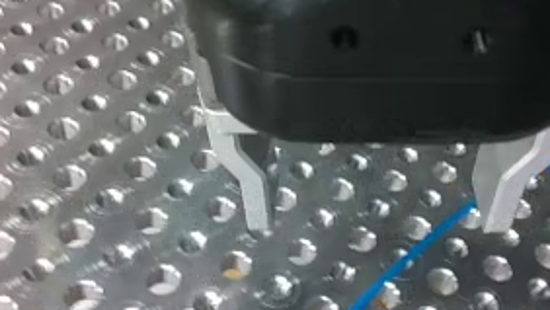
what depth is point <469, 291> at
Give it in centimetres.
17 centimetres
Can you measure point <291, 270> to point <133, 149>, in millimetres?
64 millimetres
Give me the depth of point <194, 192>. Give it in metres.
0.19 metres
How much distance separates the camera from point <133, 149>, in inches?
8 inches
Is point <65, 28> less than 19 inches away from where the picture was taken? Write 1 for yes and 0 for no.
1
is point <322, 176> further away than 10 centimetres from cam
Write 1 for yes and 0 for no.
1
